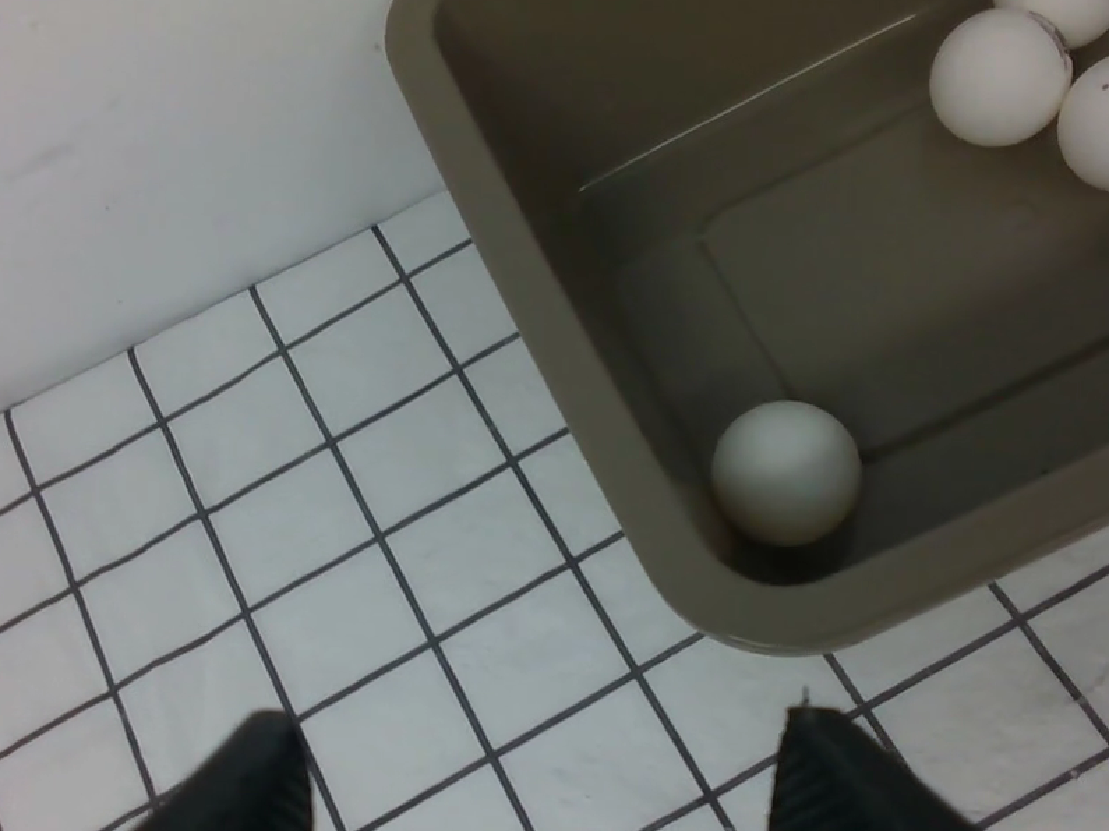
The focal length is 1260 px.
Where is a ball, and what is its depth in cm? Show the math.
Location: (787, 467)
Edges: (712, 474), (861, 474)
Size in the image = 861 - 712 = 149 px
True size ≈ 4.1 cm
Distance from the camera = focal length * true size / size in the image = 1260 * 4.1 / 149 = 34.7 cm
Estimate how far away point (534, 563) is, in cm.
37.8
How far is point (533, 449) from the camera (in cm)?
39.3
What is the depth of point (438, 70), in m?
0.342
